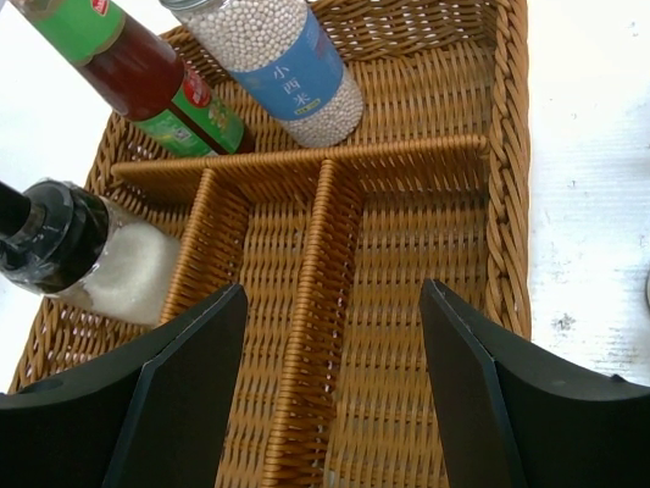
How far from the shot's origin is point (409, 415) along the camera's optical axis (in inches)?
9.79

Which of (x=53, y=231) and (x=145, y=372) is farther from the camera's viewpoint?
(x=53, y=231)

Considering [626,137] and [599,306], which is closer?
[599,306]

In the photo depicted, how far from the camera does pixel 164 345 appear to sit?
0.095m

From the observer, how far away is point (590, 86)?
27.6 centimetres

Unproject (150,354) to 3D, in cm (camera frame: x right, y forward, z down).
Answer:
(-3.2, 9.1, 2.0)

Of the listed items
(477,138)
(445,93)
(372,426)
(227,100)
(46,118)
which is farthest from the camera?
(46,118)

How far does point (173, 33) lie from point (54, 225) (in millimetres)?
199

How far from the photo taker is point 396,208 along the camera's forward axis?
29.3 cm

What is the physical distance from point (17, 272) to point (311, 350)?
0.152m

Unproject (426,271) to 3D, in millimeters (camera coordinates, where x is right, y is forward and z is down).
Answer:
(58, 271, 16)

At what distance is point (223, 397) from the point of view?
0.125 meters

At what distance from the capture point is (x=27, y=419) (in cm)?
5.1

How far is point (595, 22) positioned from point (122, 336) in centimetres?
37.9

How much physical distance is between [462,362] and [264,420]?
0.683 ft

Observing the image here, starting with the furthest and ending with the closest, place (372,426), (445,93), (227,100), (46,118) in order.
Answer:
(46,118)
(227,100)
(445,93)
(372,426)

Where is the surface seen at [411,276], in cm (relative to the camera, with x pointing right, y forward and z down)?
(5.0, 27.3, 1.8)

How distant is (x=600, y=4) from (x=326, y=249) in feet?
0.783

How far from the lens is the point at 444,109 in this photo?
0.301m

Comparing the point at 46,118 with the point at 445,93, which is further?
the point at 46,118

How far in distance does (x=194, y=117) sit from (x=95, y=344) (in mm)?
170

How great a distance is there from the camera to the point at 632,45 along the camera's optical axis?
0.899ft

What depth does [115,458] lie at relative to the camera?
0.069 m
